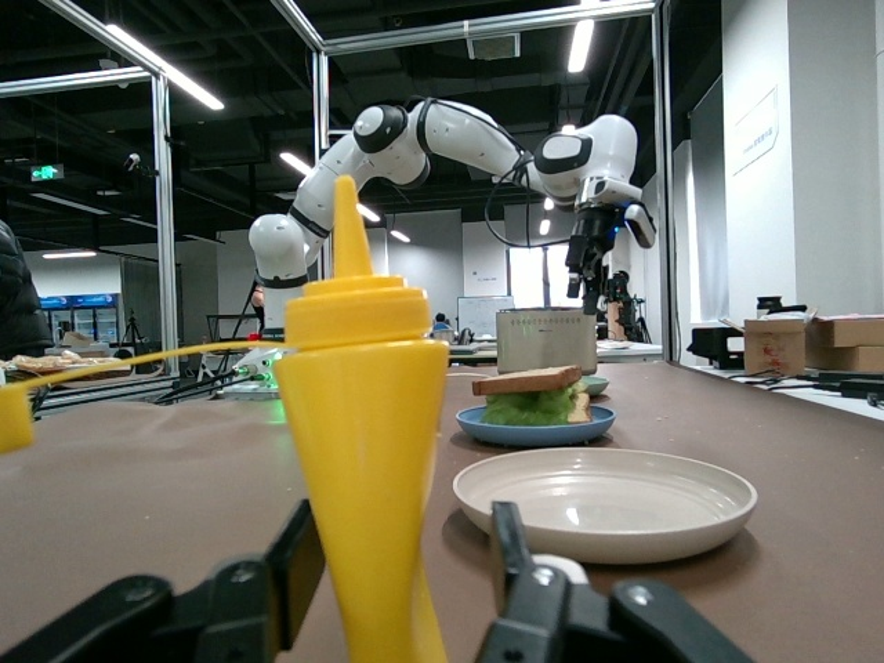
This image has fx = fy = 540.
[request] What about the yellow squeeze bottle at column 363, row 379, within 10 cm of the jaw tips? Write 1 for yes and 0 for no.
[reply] 1
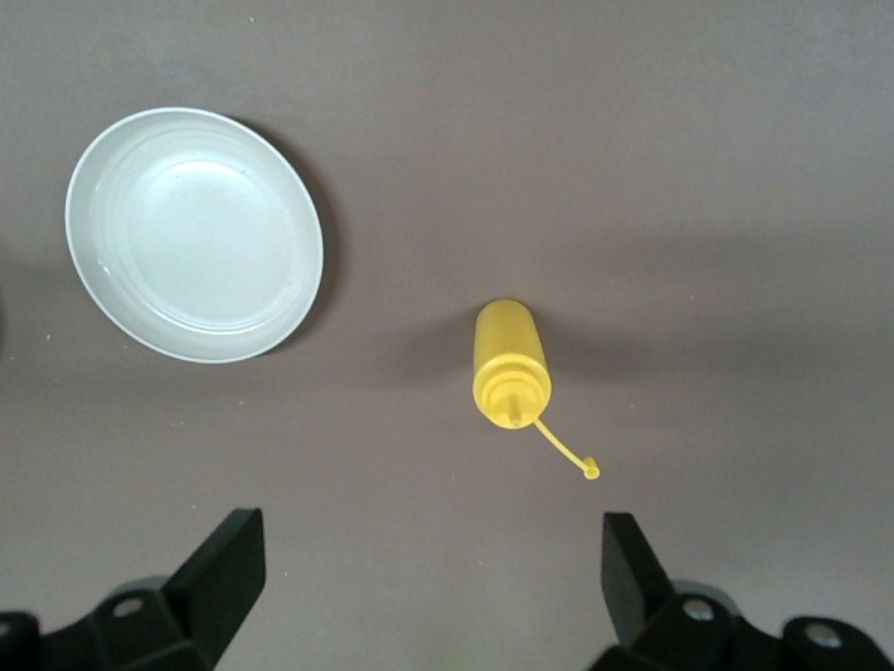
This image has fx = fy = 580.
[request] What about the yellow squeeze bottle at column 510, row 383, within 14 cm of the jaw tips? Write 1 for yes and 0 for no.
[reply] 0
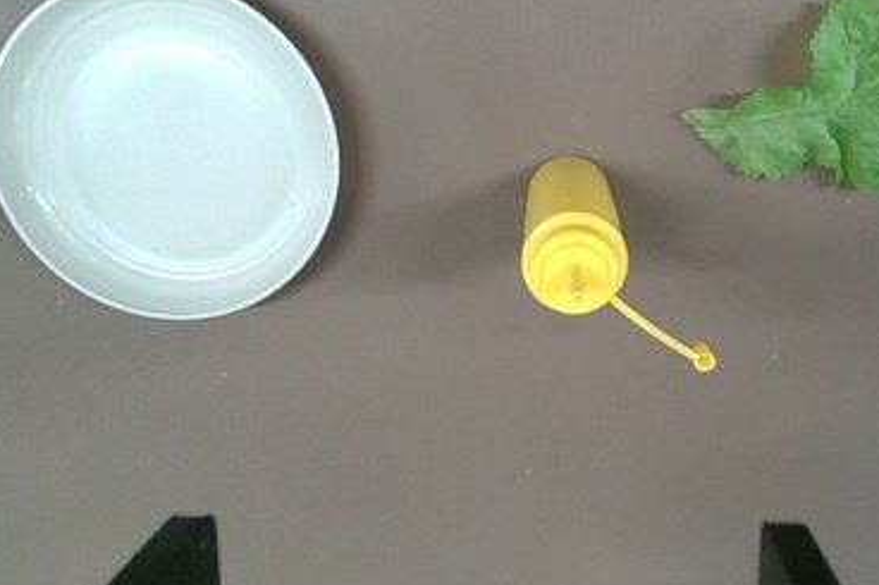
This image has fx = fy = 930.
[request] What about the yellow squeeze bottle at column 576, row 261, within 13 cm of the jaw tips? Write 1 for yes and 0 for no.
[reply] 0
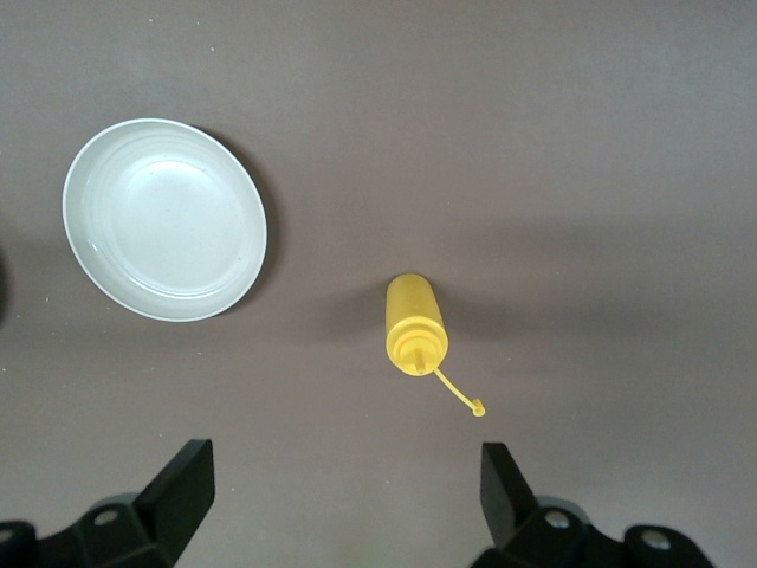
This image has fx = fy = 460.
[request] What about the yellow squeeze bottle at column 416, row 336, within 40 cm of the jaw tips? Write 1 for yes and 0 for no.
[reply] 1
